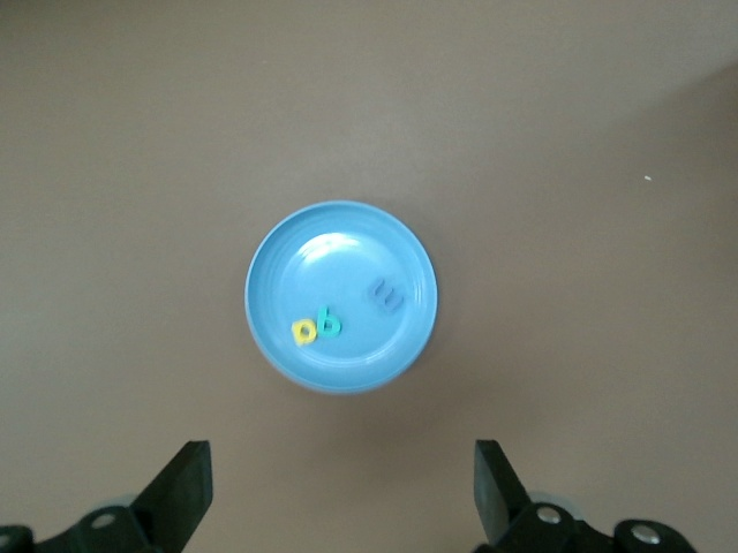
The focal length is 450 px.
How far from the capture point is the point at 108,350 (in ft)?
1.623

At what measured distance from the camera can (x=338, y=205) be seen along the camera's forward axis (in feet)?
1.491

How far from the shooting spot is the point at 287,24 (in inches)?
18.27

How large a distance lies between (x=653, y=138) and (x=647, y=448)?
33.4 cm

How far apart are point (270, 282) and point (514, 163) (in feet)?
0.941

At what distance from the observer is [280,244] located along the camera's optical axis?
1.531 feet

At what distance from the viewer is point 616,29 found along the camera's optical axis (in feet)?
1.497

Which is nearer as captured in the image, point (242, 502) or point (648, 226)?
point (648, 226)

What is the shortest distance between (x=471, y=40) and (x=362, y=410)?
0.410m

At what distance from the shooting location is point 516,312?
1.574ft

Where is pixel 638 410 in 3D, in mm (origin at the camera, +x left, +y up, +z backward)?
(-290, -141, -484)

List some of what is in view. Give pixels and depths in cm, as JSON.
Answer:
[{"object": "blue plate", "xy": [346, 248], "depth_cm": 47.4}]

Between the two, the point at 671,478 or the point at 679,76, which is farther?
the point at 671,478

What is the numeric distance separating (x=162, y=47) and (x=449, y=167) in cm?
32.9

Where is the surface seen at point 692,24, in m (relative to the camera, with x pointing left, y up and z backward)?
(-0.327, 0.263, -0.454)

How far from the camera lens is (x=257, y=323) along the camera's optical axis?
0.466 m

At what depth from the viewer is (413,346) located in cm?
46.3
